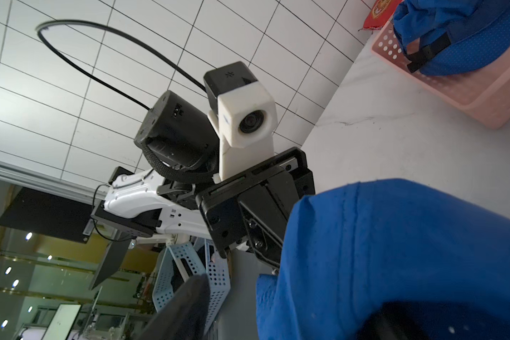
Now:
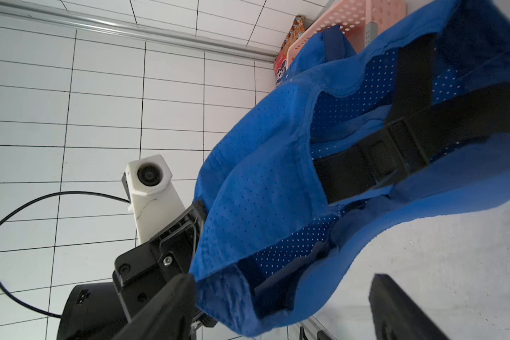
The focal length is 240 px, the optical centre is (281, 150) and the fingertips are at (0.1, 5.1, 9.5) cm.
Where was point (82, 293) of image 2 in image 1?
[176, 106]
